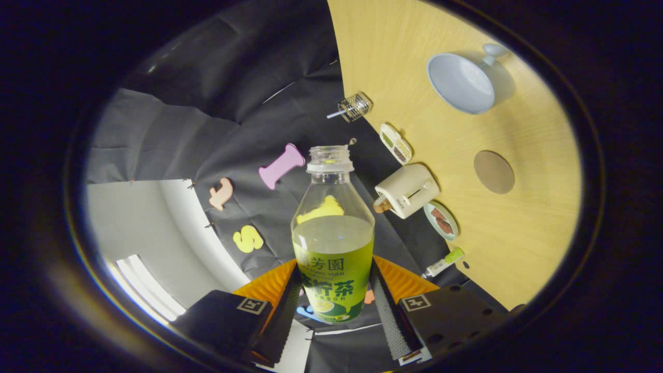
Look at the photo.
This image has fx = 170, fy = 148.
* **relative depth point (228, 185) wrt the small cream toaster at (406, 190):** 40.2 cm
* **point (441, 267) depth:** 63.5 cm
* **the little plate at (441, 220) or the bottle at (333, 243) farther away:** the little plate
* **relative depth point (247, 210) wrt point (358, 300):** 84.5 cm
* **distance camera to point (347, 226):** 9.5 cm
